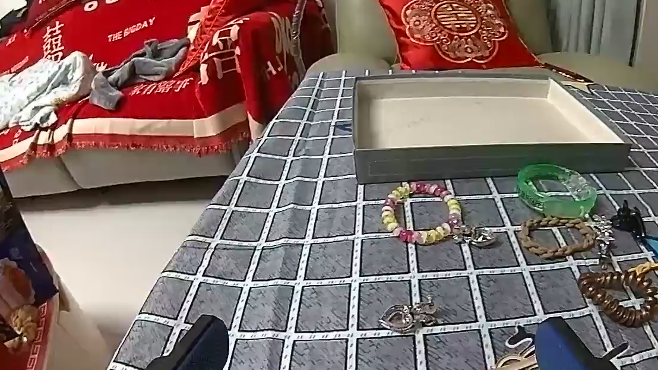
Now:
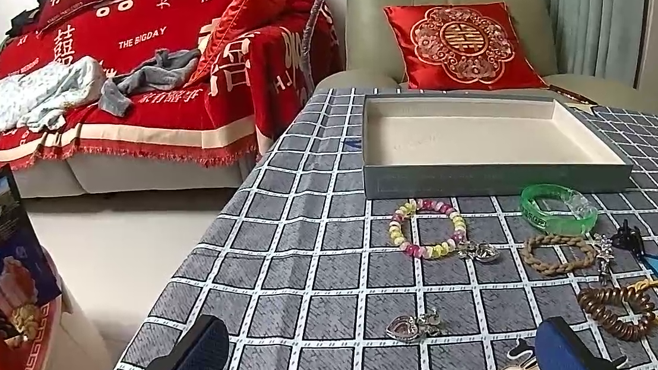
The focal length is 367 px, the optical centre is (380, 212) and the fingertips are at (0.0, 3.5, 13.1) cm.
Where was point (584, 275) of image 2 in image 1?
[584, 258]
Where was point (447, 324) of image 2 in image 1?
[443, 313]
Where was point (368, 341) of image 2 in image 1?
[362, 332]
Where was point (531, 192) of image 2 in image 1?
[528, 173]
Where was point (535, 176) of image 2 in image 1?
[531, 156]
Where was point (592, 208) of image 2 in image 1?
[590, 189]
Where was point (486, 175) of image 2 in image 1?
[481, 156]
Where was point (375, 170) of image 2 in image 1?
[367, 153]
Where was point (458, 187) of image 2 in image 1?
[452, 169]
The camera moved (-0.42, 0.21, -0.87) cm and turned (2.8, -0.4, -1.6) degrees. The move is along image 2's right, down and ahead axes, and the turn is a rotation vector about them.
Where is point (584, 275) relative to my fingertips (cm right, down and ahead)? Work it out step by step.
Same point in image 1: (584, 258)
Lens distortion: too large to triangulate
Depth ≈ 25.3 cm
Right of the camera ≈ 16.0 cm
Down from the camera ≈ 4.9 cm
From the fingertips = (right, down, depth) - fingertips = (16.0, 4.9, 25.3) - (0.0, 3.5, 13.1) = (16.0, 1.4, 12.2) cm
Between the fingers? no
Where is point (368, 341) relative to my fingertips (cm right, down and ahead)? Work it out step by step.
Same point in image 1: (362, 332)
Lens distortion: too large to triangulate
Depth ≈ 21.7 cm
Right of the camera ≈ -0.7 cm
Down from the camera ≈ 7.9 cm
From the fingertips = (right, down, depth) - fingertips = (-0.7, 7.9, 21.7) - (0.0, 3.5, 13.1) = (-0.7, 4.4, 8.6) cm
Between the fingers? no
